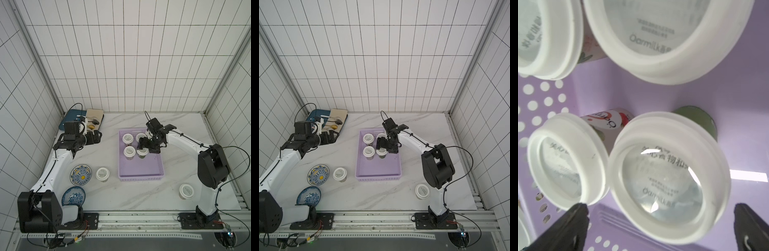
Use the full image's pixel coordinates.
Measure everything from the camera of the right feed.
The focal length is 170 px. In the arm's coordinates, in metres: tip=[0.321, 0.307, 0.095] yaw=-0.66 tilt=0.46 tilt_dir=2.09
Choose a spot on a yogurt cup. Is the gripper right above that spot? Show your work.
Yogurt cup: pixel (668, 178)
Going straight down, the gripper lands at: (668, 201)
Offset right in the image ≈ -0.001 m
Offset up in the image ≈ 0.013 m
Image right, in the arm's axes = (cos(yaw), sin(yaw)) = (cos(-0.66), sin(-0.66)) = (0.790, -0.613)
Image up, in the arm's axes = (-sin(yaw), cos(yaw)) = (0.613, 0.790)
Move = offset right * image right + offset up * image up = -0.001 * (0.790, -0.613) + 0.013 * (0.613, 0.790) = (0.007, 0.011) m
Target = tip + move = (0.321, 0.307) + (0.007, 0.011) = (0.328, 0.318) m
Distance to move = sqrt(0.007^2 + 0.011^2) = 0.013 m
Lined up (within 0.02 m)? 0.013 < 0.02, so yes
